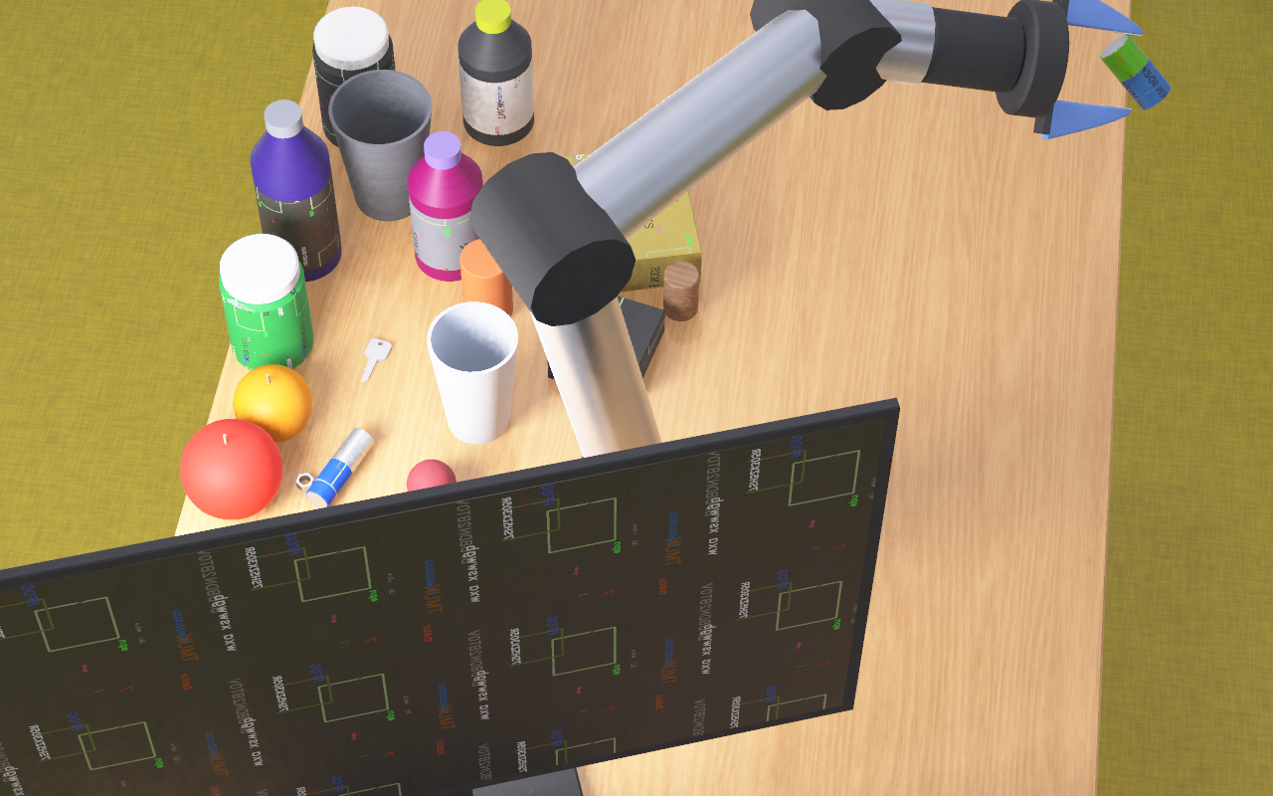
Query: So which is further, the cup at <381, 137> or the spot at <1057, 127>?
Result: The cup at <381, 137> is further.
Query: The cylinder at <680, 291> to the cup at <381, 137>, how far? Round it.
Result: It's about 1 ft.
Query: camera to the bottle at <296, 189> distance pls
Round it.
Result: It's roughly 7 ft from the lens.
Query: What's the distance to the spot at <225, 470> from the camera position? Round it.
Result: 7 ft.
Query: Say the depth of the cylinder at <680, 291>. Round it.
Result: 7 ft or so.
